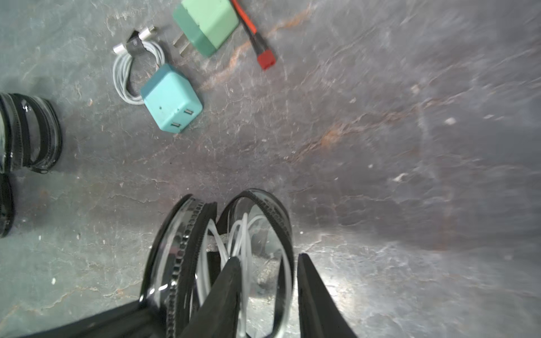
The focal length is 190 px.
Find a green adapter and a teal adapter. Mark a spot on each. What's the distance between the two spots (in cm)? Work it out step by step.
Green adapter: at (207, 20), depth ≈ 16.0 cm
Teal adapter: at (173, 104), depth ≈ 16.8 cm
Gap across the image ≈ 7.2 cm
Depth gap = 16.8 − 16.0 = 0.8 cm
Distance = √(gap across the image² + depth gap²) = √(7.2² + 0.8²) = 7.2 cm
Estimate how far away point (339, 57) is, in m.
0.15
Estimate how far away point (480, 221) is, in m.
0.12
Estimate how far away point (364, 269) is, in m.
0.14
